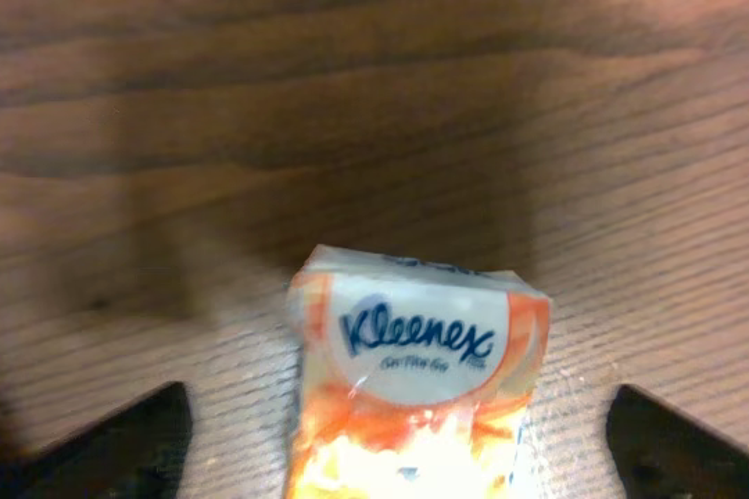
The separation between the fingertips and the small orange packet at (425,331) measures 2.3 cm.
